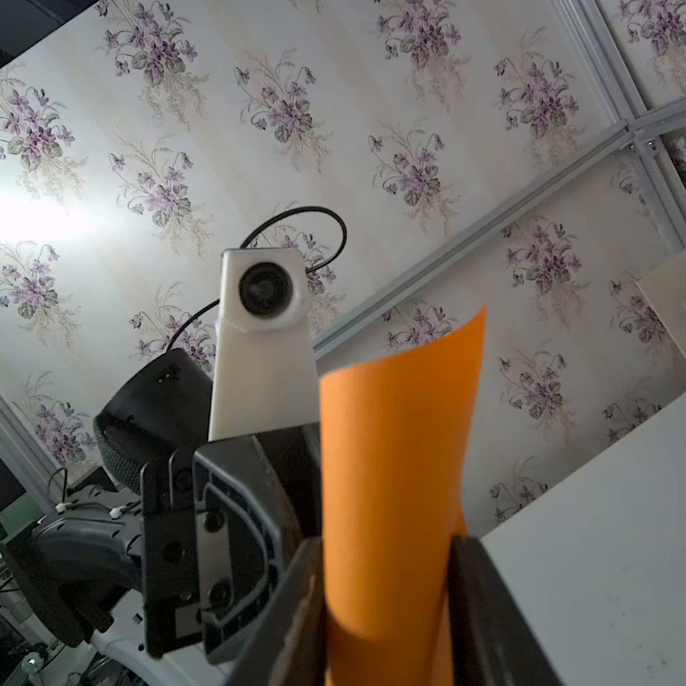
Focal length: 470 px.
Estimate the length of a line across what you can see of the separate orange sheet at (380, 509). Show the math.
True size ~ 2.6 cm
Opposite edges: (322, 505), (462, 516)
Apparent size = sqrt((462 - 322)**2 + (516 - 505)**2) = 140 px
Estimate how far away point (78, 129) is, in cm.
67.9
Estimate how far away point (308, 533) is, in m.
0.161
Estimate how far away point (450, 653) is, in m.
0.080
